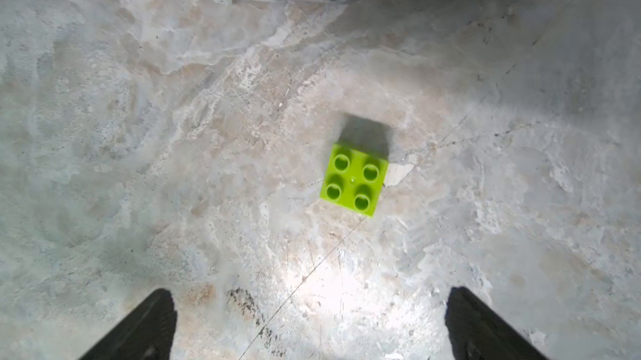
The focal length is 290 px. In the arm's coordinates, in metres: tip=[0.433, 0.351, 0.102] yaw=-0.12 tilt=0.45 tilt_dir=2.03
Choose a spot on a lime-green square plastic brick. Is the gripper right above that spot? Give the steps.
Lime-green square plastic brick: at (355, 174)
Going straight down, the gripper lands at: (345, 210)
Error right in the image ≈ 0.007 m
Error up in the image ≈ 0.026 m
Image right, in the arm's axes = (cos(yaw), sin(yaw)) = (cos(-0.12), sin(-0.12)) = (0.993, -0.120)
Image up, in the arm's axes = (-sin(yaw), cos(yaw)) = (0.120, 0.993)
Move = error right · image right + error up · image up = 0.007 · (0.993, -0.120) + 0.026 · (0.120, 0.993) = (0.010, 0.025) m
Target = tip + move = (0.433, 0.351) + (0.010, 0.025) = (0.443, 0.376) m
Distance to move = √(0.010² + 0.025²) = 0.027 m
Lined up (within 0.02 m)? 0.027 ≥ 0.02, so no
